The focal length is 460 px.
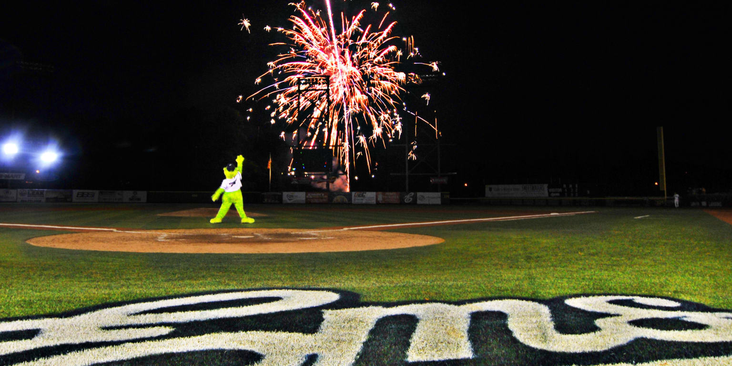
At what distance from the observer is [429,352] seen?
2.65 m

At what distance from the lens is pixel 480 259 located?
6555 mm

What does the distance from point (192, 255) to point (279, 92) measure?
22917 millimetres

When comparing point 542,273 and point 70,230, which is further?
point 70,230

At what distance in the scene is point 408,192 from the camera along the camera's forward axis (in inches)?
1570

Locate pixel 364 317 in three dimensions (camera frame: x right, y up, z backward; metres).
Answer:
(-0.01, -0.99, -3.38)

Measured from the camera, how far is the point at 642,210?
26.5 m

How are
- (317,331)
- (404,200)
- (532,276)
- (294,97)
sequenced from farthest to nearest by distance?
1. (404,200)
2. (294,97)
3. (532,276)
4. (317,331)

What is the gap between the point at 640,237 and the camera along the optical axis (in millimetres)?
10312

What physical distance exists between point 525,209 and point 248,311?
30.1 metres

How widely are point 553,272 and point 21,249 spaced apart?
8.35 m

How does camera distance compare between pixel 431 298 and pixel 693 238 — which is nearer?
pixel 431 298

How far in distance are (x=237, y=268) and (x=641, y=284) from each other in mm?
4577

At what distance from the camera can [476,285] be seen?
15.1 ft

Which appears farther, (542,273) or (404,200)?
(404,200)

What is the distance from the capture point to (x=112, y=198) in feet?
126

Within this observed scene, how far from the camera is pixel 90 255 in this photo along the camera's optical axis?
276 inches

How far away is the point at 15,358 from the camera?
249 centimetres

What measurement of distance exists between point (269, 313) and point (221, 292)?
3.16ft

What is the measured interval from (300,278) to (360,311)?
65.1 inches

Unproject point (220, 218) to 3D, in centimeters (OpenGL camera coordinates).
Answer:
(-465, -113, -1460)

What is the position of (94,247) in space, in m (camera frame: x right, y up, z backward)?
(-4.97, -1.18, -8.38)

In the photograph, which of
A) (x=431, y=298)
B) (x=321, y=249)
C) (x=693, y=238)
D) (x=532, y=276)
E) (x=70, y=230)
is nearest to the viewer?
(x=431, y=298)
